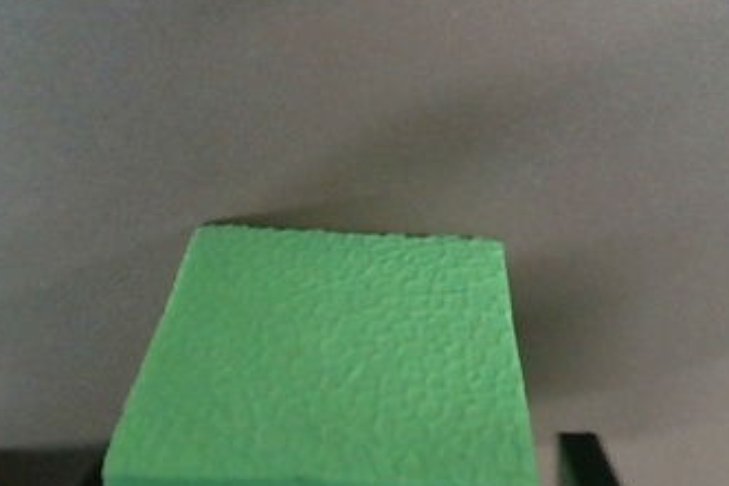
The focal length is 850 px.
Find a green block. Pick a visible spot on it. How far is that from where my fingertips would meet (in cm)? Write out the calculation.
Where the fingertips would meet: pixel (358, 458), depth ≈ 16.4 cm
Green block: pixel (323, 454), depth ≈ 11.7 cm
Forward = object depth − fingertip depth = 11.7 − 16.4 = -4.7 cm
Right of the fingertips ≈ -0.2 cm
Down from the fingertips ≈ -1.8 cm
Distance = √(forward² + right² + down²) = √((-4.7)² + (-0.2)² + (-1.8)²) = 5.0 cm
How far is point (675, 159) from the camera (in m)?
0.16
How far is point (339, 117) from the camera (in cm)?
15.3
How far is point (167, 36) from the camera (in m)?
0.15
